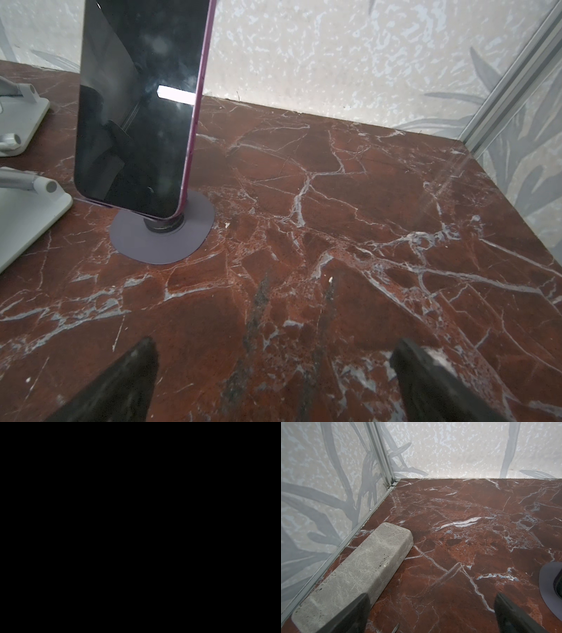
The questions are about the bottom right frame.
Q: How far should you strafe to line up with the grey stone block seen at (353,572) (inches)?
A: 4.1 inches to the left
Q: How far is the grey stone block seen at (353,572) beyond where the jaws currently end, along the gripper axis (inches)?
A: 2.7 inches
